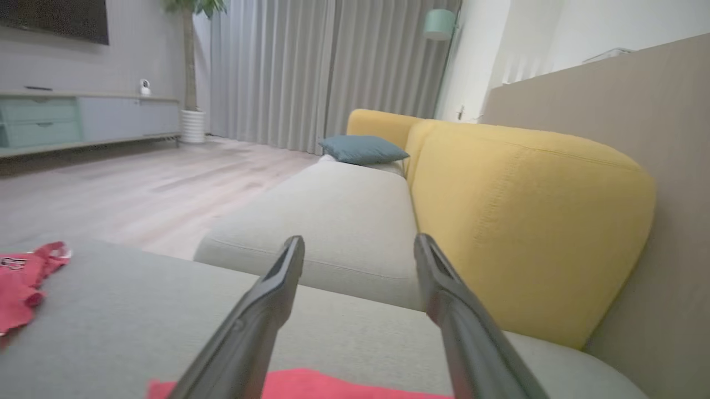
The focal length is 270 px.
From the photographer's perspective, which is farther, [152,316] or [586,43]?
[586,43]

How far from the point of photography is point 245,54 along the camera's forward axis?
349.4 cm

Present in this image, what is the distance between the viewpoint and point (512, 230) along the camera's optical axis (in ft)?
1.540

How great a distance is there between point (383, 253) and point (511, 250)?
276 millimetres

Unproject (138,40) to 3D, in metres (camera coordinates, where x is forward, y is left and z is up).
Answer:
(2.505, 2.067, 1.739)

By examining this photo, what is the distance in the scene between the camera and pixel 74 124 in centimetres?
183.2

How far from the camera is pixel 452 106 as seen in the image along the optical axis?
2426mm

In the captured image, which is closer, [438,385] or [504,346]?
[504,346]

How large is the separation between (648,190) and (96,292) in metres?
0.858

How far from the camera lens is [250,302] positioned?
0.079 meters

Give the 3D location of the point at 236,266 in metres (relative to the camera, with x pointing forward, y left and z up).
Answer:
(0.616, 0.269, -0.101)

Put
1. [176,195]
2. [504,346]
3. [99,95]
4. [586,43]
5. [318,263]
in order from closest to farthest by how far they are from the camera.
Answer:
1. [504,346]
2. [318,263]
3. [586,43]
4. [176,195]
5. [99,95]

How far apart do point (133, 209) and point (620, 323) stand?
76.26 inches

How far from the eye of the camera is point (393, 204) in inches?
40.05

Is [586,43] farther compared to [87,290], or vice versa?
[586,43]

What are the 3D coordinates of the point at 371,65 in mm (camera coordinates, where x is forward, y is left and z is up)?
(3381, -199, 1954)

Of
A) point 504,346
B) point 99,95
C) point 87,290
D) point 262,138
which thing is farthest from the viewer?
point 262,138

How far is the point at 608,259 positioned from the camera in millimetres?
460

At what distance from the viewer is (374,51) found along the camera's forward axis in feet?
10.917

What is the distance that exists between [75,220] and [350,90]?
3093 millimetres

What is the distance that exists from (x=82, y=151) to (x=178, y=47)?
5.092ft

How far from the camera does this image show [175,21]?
2.840 metres

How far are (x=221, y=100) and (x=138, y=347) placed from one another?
13.777 ft
